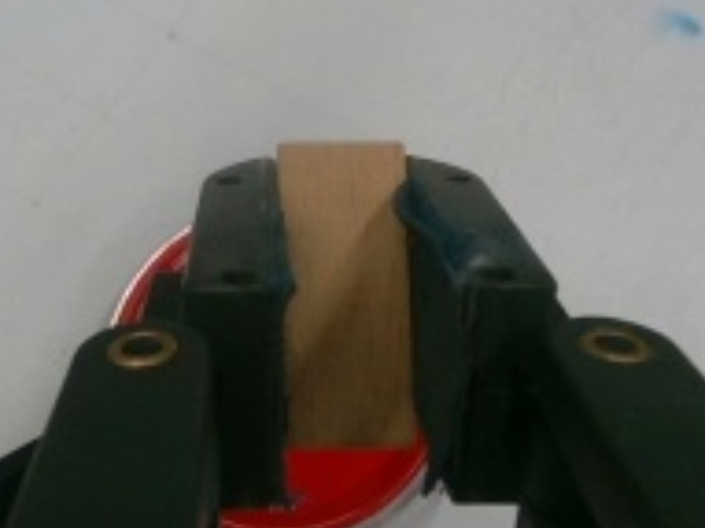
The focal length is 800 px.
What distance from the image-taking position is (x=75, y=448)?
0.062 metres

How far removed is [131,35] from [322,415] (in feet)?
0.516

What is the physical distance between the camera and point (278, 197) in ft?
0.327

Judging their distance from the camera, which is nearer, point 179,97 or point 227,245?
point 227,245

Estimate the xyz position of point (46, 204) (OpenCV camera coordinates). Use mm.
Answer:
(-80, -15, 203)

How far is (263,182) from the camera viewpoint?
104 millimetres

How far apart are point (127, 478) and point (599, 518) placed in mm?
39

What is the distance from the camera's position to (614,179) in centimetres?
20.7

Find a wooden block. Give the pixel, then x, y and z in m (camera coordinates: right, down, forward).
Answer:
(348, 282), at (-0.001, 0.002, 0.102)

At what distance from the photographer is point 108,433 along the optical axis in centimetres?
6.4

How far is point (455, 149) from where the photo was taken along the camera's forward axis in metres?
0.210

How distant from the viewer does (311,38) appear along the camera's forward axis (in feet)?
0.725

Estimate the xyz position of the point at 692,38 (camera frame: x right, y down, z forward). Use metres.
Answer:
(0.090, -0.060, 0.222)

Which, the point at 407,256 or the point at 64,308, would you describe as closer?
the point at 407,256

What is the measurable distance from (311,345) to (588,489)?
4.1 cm

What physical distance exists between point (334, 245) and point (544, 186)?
0.383ft

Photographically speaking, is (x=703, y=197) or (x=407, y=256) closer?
(x=407, y=256)

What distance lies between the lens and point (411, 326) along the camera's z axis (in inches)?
4.00
